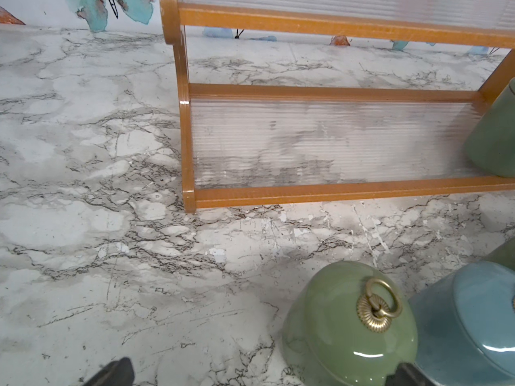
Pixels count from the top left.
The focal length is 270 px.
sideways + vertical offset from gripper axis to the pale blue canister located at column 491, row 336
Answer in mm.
148 mm right, then 52 mm down
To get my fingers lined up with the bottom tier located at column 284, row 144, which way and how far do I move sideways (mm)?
35 mm right
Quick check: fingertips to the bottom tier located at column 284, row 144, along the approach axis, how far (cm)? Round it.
29 cm
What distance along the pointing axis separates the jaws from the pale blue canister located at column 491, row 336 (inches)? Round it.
2 in
